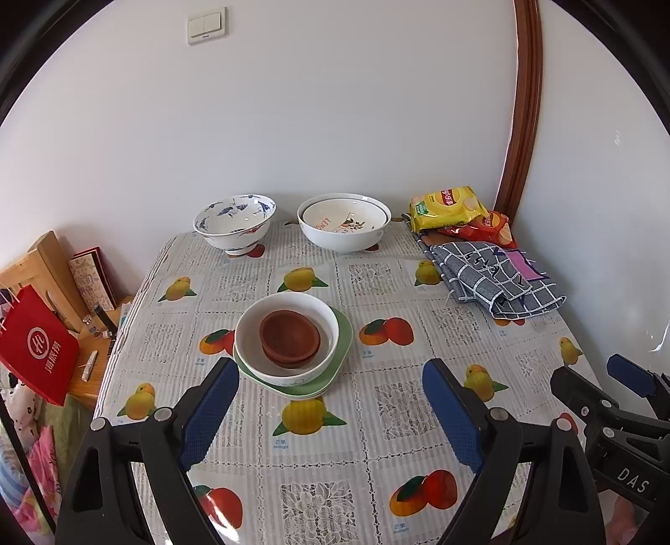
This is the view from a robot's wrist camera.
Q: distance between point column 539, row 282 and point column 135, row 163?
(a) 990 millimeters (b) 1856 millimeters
(a) 990 millimeters
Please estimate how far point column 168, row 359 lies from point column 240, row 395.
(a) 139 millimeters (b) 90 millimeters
(a) 139 millimeters
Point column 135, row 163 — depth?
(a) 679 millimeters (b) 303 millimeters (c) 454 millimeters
(c) 454 millimeters
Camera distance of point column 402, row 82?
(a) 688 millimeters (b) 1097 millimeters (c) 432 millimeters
(c) 432 millimeters
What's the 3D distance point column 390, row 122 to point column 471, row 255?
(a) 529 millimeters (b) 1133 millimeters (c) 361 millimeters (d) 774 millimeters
(c) 361 millimeters
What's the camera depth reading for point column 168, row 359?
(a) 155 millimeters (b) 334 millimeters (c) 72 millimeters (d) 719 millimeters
(b) 334 millimeters
